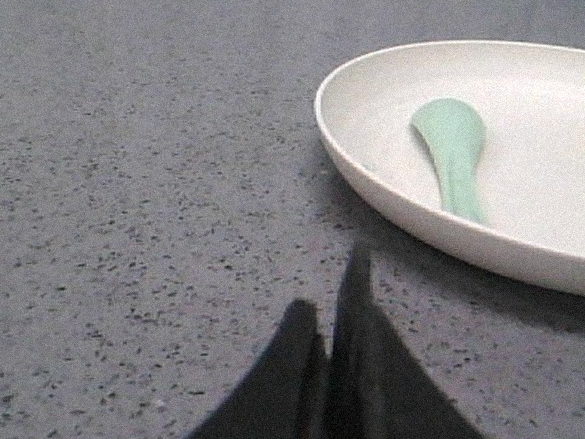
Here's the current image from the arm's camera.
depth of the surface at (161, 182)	30.5 centimeters
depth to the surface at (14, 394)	20.1 centimeters
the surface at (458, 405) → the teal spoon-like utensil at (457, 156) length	14.1 centimeters
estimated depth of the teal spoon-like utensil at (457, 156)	31.5 centimeters
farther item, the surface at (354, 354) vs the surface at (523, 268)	The surface at (523, 268)
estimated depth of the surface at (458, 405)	20.1 centimeters
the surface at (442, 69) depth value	39.3 centimeters
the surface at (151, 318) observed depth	22.9 centimeters
